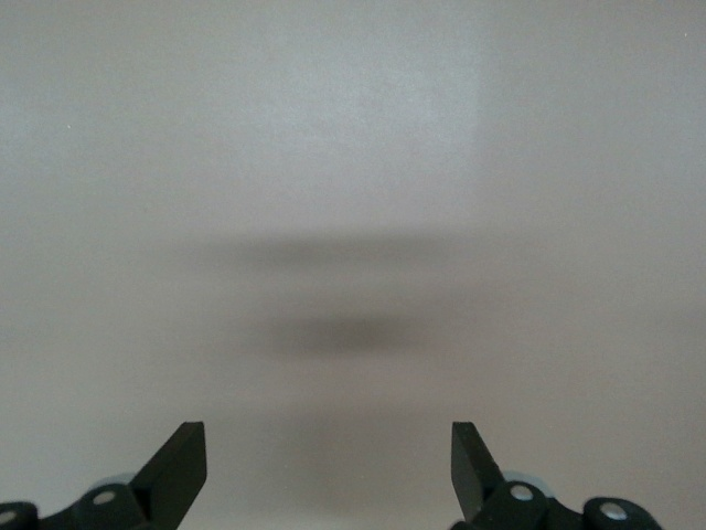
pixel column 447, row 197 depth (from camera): 0.41 m
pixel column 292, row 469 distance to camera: 0.48 m
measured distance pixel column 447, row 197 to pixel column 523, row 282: 0.12 m
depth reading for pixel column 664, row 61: 0.39 m
